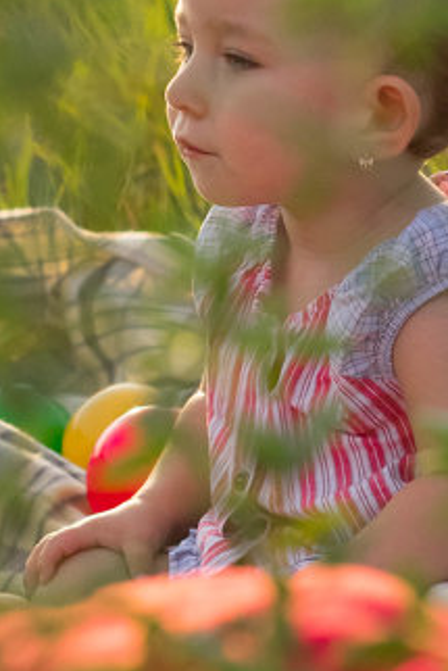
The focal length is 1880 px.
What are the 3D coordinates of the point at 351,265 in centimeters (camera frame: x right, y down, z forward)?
(14, -8, 213)

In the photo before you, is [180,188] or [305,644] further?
[180,188]

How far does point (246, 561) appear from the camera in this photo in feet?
6.99

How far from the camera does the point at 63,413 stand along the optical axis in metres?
2.85

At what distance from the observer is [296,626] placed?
1.11 m

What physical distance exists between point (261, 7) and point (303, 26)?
51.3 inches

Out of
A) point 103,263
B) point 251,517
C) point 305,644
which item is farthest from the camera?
point 103,263

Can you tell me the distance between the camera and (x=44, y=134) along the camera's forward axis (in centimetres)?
64

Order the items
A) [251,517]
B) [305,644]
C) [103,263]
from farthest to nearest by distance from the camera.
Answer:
[103,263]
[251,517]
[305,644]

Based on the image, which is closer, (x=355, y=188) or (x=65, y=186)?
(x=355, y=188)

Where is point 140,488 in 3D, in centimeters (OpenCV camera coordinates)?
(-11, 19, 240)

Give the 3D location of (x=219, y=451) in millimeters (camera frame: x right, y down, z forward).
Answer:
(-5, 136, 2241)

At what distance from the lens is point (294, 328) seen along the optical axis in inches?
82.6

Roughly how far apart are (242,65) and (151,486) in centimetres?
55

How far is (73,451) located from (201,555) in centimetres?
57

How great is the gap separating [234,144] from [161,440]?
129 cm

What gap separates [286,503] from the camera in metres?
2.13

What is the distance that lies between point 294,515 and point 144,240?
35.2 inches

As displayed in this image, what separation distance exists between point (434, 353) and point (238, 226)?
34 cm

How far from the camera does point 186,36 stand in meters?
2.11

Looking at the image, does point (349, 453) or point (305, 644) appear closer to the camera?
point (305, 644)

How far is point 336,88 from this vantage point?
205 cm

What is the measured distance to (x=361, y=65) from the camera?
200 cm
